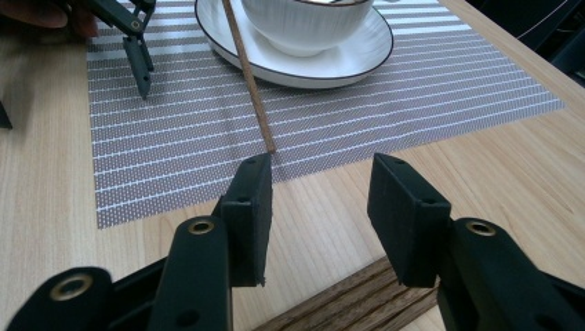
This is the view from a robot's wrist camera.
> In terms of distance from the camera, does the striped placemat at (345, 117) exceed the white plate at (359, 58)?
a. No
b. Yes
a
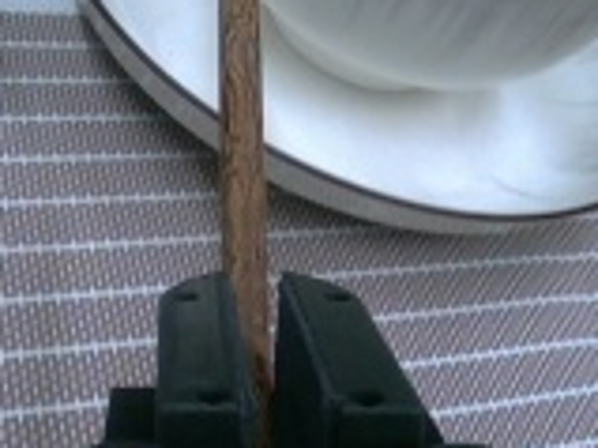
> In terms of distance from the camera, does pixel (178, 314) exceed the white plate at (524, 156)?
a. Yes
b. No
b
